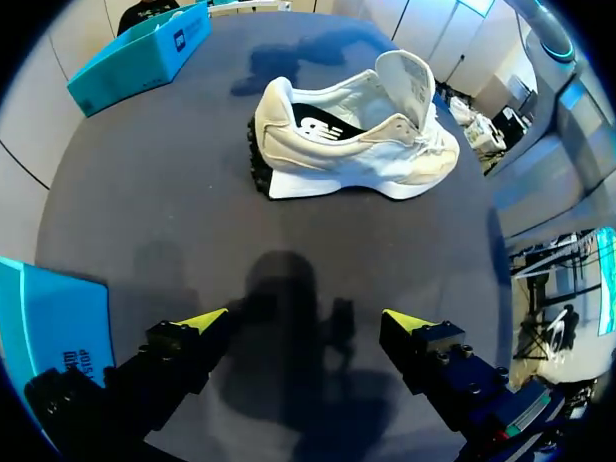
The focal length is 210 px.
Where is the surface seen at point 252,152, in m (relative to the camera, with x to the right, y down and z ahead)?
(-0.056, -0.080, 0.200)

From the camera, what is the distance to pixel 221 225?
0.219m

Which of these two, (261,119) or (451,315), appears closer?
(261,119)

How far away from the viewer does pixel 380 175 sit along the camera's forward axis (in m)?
0.211

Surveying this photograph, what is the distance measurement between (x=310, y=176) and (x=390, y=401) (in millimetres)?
276

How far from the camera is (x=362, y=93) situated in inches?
7.45

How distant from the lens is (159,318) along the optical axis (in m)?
0.177

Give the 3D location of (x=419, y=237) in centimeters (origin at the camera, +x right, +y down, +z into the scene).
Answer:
(14.3, 0.8, 24.5)

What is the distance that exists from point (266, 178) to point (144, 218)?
0.168 metres

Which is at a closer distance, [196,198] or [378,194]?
[196,198]

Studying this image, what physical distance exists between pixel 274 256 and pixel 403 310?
0.159 meters

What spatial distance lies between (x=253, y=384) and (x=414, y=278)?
218 millimetres

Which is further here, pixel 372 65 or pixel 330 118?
pixel 372 65

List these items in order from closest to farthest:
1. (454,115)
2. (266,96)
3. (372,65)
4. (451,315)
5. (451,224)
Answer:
1. (266,96)
2. (451,315)
3. (451,224)
4. (372,65)
5. (454,115)

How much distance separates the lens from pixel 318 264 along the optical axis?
0.720 ft

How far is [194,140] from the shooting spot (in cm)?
25.1

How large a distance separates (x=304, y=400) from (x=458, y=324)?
0.723ft

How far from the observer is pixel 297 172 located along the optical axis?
19.7 centimetres

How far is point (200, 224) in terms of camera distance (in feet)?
0.710

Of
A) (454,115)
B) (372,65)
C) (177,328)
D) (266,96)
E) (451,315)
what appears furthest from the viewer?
(454,115)

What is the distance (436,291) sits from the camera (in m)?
0.226

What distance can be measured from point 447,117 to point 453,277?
1.194 ft

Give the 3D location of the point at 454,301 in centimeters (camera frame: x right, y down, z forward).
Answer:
(19.8, 9.4, 22.4)
